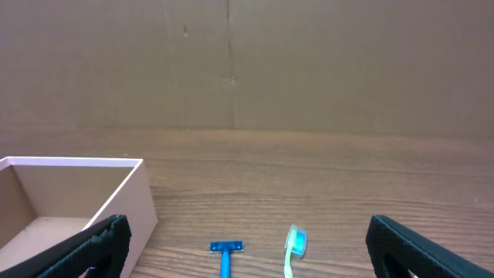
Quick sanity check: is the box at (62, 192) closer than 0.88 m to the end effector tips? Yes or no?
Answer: yes
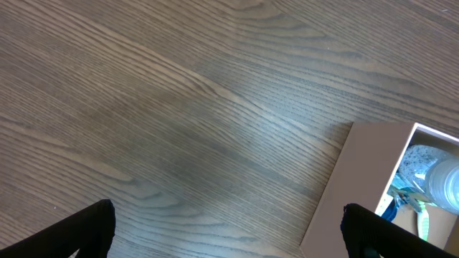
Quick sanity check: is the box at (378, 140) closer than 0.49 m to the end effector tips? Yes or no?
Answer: yes
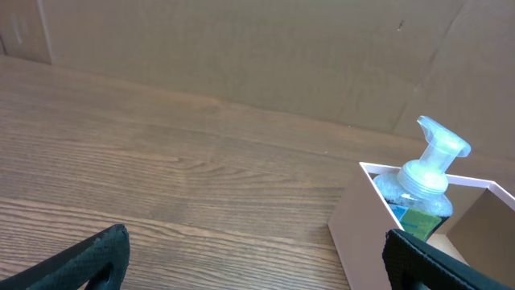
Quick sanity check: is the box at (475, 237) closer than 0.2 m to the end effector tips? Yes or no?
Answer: no
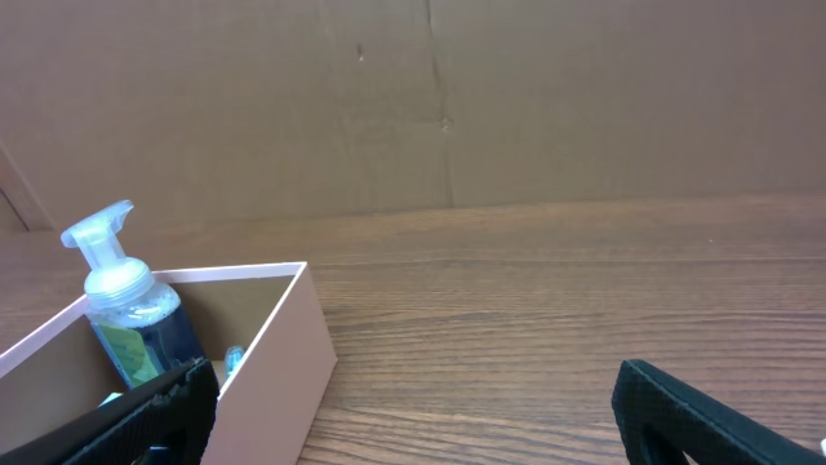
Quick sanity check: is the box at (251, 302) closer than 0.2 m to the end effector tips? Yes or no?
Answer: no
